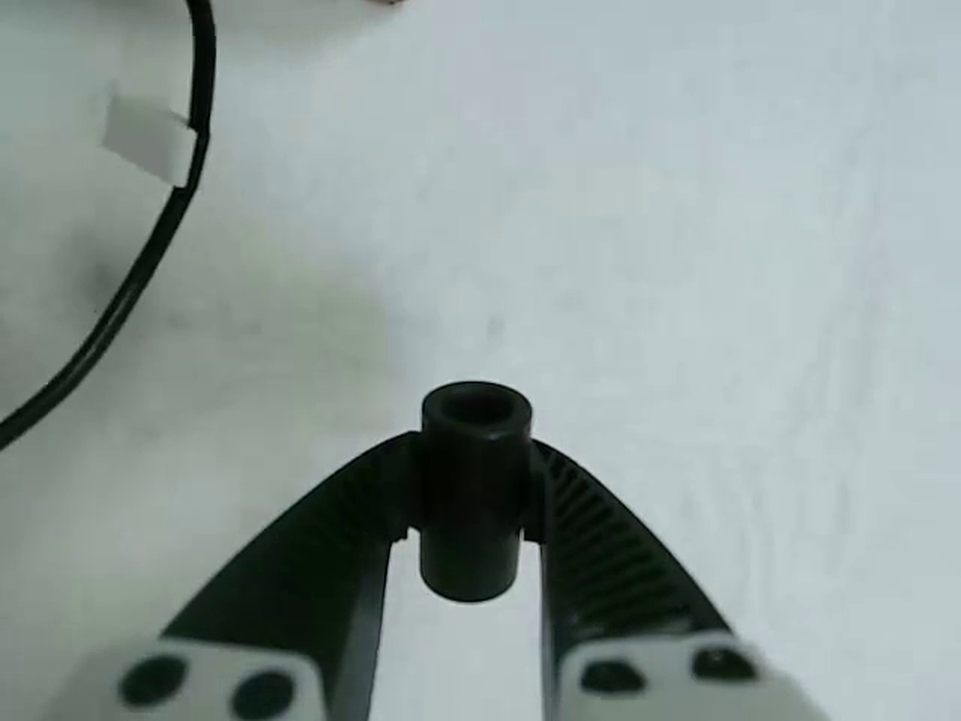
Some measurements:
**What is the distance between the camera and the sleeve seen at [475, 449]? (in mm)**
roughly 115 millimeters

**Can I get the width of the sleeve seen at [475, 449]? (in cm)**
roughly 2.1 centimeters

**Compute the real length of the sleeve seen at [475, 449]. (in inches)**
roughly 1.7 inches

